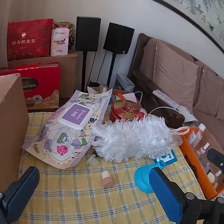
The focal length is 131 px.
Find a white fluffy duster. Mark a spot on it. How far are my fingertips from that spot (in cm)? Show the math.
Where the fingertips would meet: pixel (93, 164), depth: about 13.1 cm
White fluffy duster: pixel (133, 137), depth: about 26.6 cm
Ahead = object depth - fingertip depth = 26.6 - 13.1 = 13.5 cm
Right of the fingertips: about 8.3 cm
Down from the fingertips: about -1.9 cm
Distance = sqrt(ahead^2 + right^2 + down^2) = sqrt(13.5^2 + 8.3^2 + (-1.9)^2) = 16.0 cm
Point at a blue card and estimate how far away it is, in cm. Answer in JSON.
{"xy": [167, 157], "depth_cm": 31.3}
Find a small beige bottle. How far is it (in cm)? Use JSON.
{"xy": [107, 180], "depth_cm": 24.1}
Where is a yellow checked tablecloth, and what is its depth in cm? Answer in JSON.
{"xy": [86, 216], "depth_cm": 19.9}
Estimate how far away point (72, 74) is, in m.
0.689
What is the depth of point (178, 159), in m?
0.322
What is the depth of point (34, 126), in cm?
33.8
